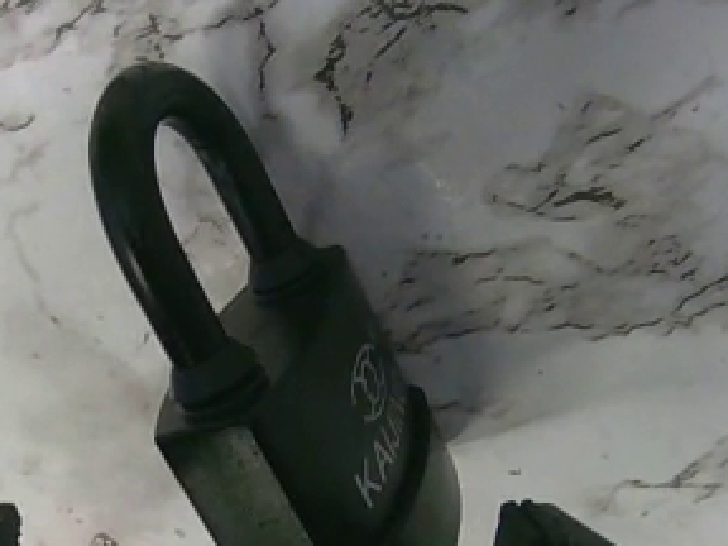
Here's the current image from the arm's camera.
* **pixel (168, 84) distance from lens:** 137 millimetres
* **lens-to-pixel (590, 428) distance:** 181 millimetres
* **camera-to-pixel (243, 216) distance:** 157 millimetres
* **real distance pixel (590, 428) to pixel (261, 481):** 76 millimetres
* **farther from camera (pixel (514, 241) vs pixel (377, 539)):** pixel (514, 241)
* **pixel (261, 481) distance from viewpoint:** 128 millimetres
